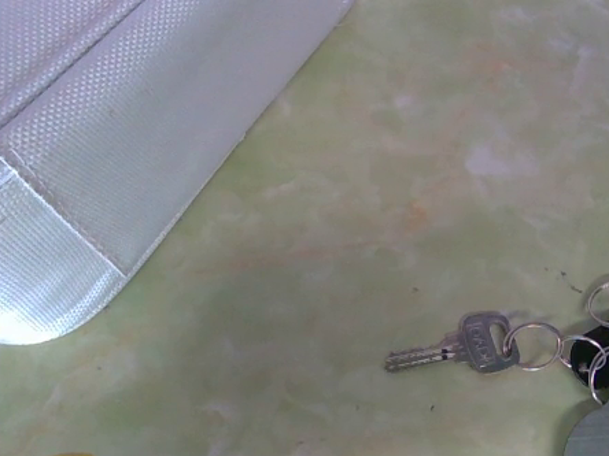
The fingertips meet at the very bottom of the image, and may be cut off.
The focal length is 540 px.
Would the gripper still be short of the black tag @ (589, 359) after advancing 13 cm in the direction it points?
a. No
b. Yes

a

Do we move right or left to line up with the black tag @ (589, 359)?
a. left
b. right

b

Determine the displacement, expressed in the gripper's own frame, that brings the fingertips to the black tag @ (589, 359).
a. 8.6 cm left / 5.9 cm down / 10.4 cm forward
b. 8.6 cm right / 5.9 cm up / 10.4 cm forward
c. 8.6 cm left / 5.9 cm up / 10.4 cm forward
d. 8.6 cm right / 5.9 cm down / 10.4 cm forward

d

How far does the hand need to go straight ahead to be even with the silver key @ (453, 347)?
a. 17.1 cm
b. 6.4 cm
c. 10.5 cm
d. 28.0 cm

c

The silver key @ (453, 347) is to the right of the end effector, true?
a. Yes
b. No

a

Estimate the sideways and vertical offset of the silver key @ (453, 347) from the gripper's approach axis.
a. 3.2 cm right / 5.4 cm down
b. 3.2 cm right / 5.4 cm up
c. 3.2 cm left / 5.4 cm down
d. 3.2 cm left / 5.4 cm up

a

